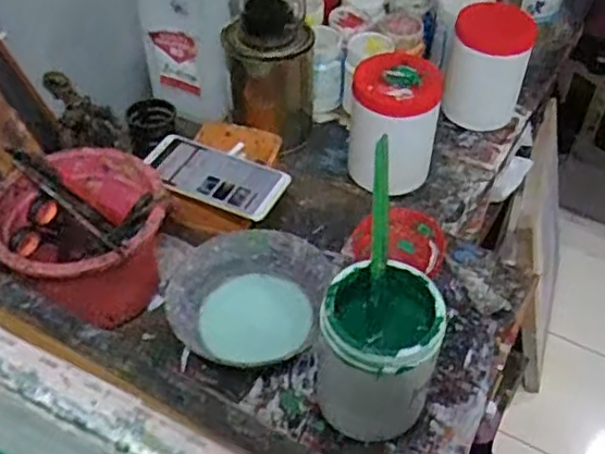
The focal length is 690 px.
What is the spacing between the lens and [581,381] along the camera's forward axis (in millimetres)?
1600

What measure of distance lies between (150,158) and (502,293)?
1.365 feet

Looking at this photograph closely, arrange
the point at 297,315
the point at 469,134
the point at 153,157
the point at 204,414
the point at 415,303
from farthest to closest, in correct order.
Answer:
the point at 469,134 → the point at 153,157 → the point at 297,315 → the point at 415,303 → the point at 204,414

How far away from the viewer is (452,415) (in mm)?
635

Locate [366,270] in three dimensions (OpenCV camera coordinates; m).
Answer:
(0.054, 0.036, 0.574)

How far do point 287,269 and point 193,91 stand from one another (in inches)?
11.95

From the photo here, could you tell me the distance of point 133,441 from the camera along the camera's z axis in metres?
0.417

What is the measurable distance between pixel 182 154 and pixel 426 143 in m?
0.275

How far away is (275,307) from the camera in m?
0.687

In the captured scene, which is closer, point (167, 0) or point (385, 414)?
point (385, 414)

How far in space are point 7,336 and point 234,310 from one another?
0.244 meters

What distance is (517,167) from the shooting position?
4.037 feet

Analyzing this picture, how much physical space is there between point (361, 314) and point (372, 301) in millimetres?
15

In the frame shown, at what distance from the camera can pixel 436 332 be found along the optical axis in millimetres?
531

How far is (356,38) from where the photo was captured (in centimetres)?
89.6

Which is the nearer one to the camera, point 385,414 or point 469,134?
point 385,414

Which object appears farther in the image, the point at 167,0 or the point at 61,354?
the point at 167,0

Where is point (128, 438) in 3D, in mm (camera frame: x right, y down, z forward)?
(-100, 123, 419)

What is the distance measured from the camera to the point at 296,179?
84.3 cm

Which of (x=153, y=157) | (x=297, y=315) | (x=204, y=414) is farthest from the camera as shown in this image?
(x=153, y=157)

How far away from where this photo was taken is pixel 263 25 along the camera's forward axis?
30.90 inches

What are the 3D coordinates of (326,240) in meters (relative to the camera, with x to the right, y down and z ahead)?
(0.029, 0.015, 0.784)

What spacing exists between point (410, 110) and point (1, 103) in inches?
16.51
